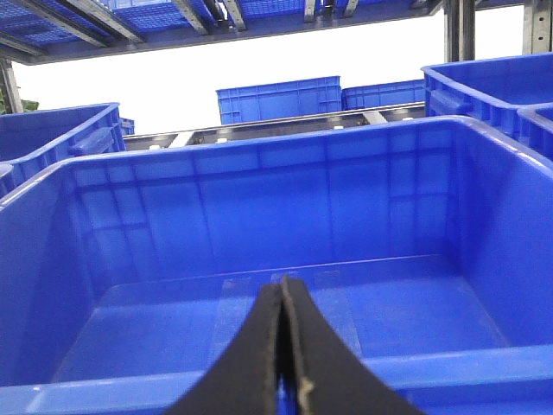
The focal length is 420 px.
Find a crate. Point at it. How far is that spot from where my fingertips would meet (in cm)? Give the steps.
Where the fingertips would meet: at (282, 313), depth: about 11.7 cm
Crate: at (306, 97), depth: about 130.8 cm
Forward = object depth - fingertip depth = 130.8 - 11.7 = 119.1 cm
Right of the fingertips: about 8.1 cm
Down from the fingertips: about -34.5 cm
Distance = sqrt(forward^2 + right^2 + down^2) = sqrt(119.1^2 + 8.1^2 + (-34.5)^2) = 124.3 cm
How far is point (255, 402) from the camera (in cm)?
6.4
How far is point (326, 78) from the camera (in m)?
1.29
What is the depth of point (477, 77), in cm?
69.4
